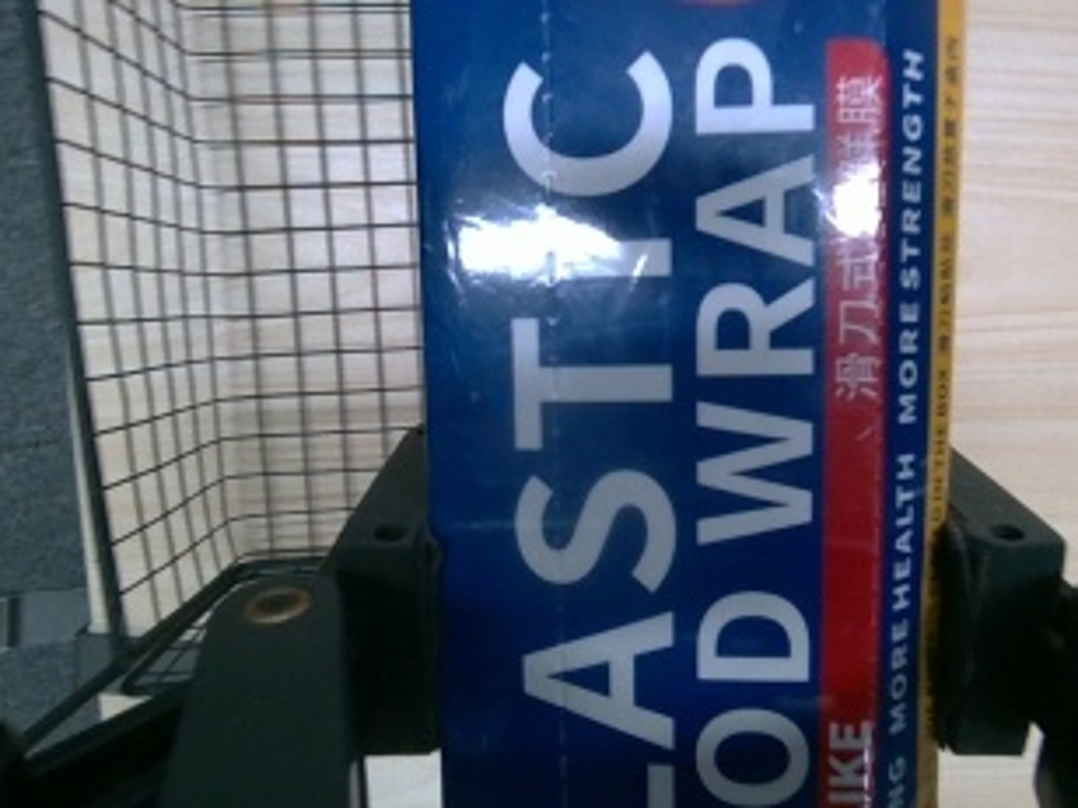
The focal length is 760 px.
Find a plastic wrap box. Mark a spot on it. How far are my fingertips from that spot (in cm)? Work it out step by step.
Where the fingertips would meet: at (653, 470), depth ≈ 11.4 cm
Plastic wrap box: at (687, 155), depth ≈ 6.8 cm
Ahead = object depth - fingertip depth = 6.8 - 11.4 = -4.6 cm
Right of the fingertips ≈ -0.1 cm
Down from the fingertips ≈ -3.1 cm
Straight-line distance = √(ahead² + right² + down²) = √((-4.6)² + (-0.1)² + (-3.1)²) = 5.5 cm
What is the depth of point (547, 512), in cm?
7.3
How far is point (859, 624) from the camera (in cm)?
7.3
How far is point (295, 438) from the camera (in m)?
0.246
